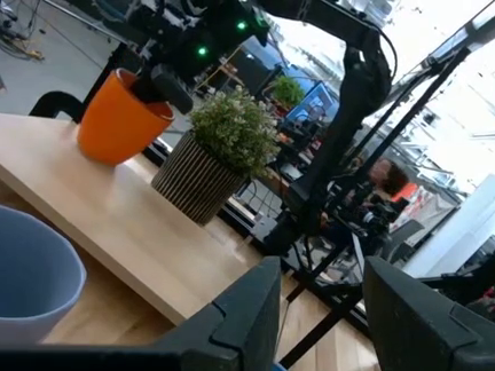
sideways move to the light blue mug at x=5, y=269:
Left 180 mm
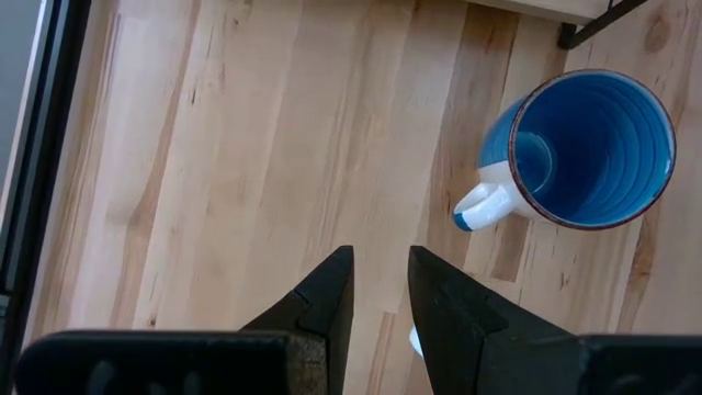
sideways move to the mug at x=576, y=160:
Right 151 mm
